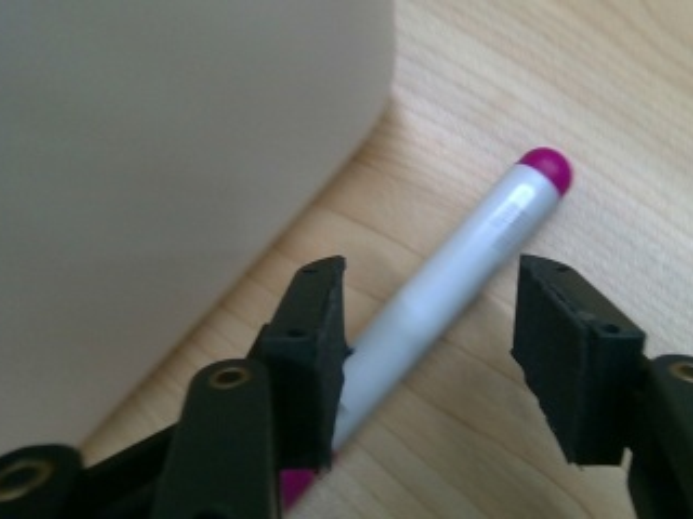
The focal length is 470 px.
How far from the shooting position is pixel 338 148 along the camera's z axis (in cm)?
12.5

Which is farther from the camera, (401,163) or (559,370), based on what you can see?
(401,163)

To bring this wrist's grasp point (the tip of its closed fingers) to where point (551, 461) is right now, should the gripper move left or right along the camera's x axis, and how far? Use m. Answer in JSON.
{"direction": "right", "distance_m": 0.028}

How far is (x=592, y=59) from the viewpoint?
0.127 meters

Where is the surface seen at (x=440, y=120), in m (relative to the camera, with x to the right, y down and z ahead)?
(0.027, -0.039, 0.130)

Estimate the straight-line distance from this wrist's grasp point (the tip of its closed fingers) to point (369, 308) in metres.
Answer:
0.018

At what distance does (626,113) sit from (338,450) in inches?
4.59

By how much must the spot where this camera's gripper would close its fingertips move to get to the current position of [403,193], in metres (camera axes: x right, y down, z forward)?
(-0.004, -0.024, 0.016)

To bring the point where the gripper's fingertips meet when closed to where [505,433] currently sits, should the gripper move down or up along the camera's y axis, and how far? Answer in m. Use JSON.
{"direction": "down", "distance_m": 0.035}

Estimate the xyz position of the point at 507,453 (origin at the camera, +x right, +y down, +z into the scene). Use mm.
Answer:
(38, 46, 107)

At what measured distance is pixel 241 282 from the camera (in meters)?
0.129

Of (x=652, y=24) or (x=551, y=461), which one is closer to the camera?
(x=551, y=461)

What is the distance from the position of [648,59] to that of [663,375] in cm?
10.4

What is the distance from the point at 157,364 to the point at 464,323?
0.079 m

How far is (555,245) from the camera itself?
0.117m

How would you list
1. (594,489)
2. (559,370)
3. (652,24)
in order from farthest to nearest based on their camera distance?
(652,24)
(594,489)
(559,370)

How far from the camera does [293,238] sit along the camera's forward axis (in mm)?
129

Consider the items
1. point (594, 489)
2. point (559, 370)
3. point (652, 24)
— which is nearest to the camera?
point (559, 370)

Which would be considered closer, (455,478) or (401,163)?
(455,478)

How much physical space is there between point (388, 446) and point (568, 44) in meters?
0.121

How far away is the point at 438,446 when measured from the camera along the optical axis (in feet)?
0.362

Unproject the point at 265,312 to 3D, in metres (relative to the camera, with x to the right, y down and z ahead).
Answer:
(-0.021, 0.014, 0.126)

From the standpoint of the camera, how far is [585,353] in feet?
0.218

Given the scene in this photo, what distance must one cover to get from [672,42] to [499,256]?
85mm

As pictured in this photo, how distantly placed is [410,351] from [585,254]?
0.053 meters

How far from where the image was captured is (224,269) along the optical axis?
12.1cm

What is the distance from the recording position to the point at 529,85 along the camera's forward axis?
12.8 cm
